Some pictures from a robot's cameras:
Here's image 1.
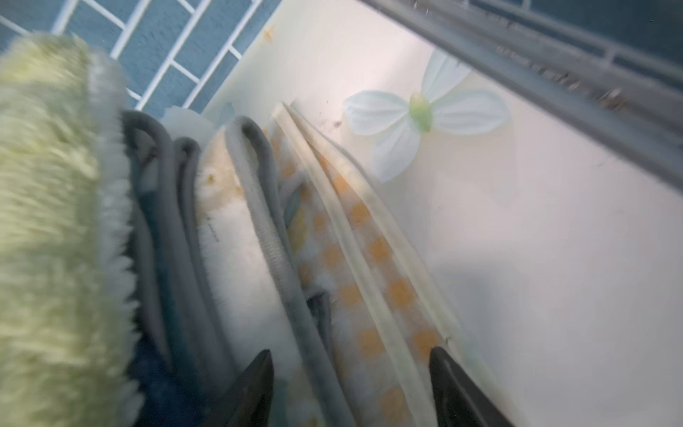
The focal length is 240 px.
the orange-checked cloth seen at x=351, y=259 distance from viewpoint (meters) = 0.16
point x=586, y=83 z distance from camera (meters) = 0.16
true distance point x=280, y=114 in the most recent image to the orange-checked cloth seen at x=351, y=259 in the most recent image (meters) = 0.15
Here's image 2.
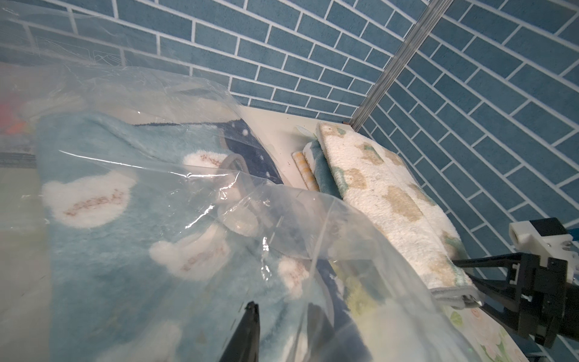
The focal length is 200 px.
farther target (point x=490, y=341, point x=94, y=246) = point x=490, y=341
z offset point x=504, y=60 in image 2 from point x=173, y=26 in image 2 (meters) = 0.07
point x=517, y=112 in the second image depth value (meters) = 0.43
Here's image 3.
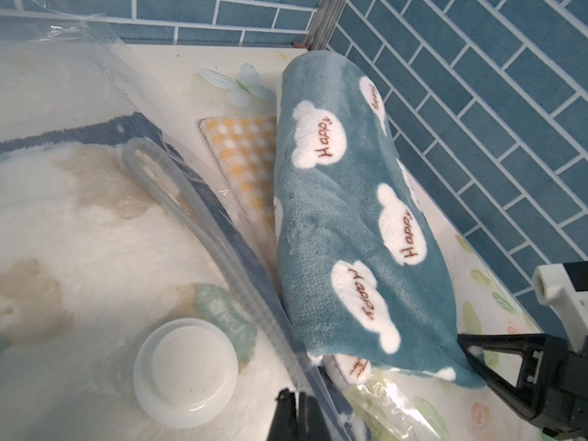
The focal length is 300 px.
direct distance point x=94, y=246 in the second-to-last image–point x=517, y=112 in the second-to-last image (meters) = 0.72
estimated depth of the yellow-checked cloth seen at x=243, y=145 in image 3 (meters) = 0.36
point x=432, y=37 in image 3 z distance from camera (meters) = 0.48
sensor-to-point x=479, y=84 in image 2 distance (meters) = 0.48
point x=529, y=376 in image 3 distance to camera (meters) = 0.25
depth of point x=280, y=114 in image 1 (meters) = 0.23
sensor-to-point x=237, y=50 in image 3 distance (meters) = 0.49
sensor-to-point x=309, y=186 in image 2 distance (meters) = 0.42
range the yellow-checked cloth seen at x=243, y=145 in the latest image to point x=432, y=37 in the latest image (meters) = 0.36
